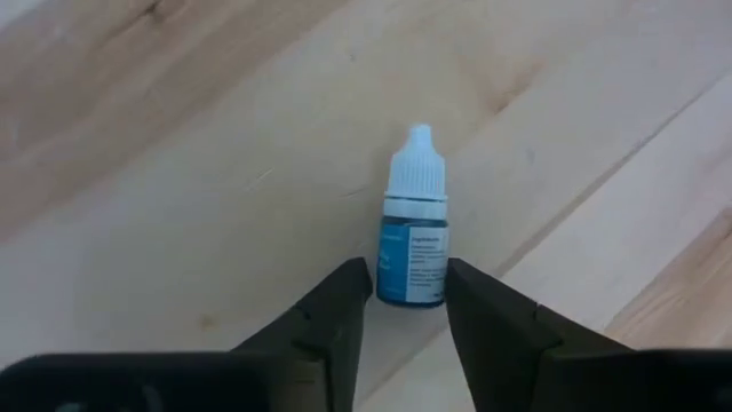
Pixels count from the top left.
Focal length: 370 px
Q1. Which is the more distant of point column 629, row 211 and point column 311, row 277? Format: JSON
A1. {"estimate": "point column 629, row 211"}

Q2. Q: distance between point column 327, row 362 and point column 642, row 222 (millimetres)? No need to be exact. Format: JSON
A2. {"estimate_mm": 123}

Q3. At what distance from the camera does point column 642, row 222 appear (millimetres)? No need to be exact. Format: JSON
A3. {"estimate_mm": 128}

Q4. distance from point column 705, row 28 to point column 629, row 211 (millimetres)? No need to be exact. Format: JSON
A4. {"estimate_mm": 69}

